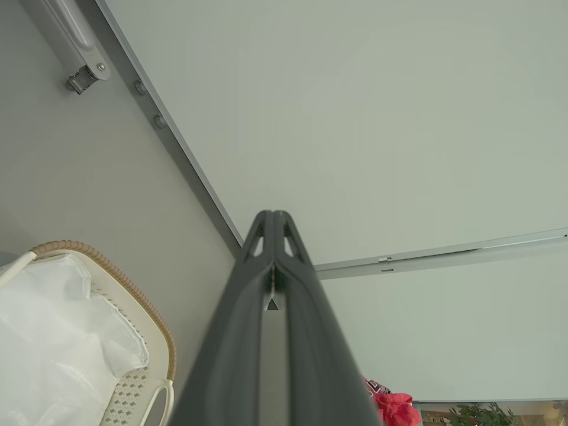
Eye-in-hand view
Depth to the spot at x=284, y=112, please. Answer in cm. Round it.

Roughly 68 centimetres

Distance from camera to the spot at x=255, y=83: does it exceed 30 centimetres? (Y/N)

Y

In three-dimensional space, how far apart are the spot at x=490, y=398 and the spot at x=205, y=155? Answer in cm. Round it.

Roughly 151 centimetres

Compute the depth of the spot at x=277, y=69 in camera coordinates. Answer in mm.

Roughly 631 millimetres

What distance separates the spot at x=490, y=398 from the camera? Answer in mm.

Roughly 1196 millimetres

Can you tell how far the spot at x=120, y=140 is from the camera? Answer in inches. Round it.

Roughly 27 inches

